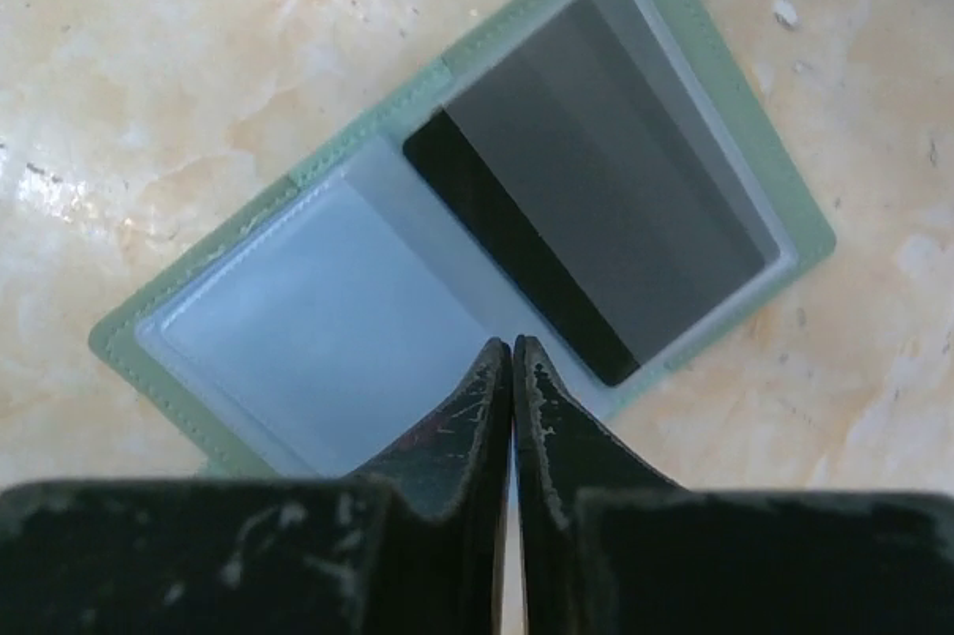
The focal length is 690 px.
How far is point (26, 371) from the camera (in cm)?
15.2
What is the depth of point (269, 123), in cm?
15.1
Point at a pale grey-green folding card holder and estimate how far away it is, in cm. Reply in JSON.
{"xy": [561, 199], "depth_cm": 16.7}
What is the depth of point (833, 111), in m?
0.186
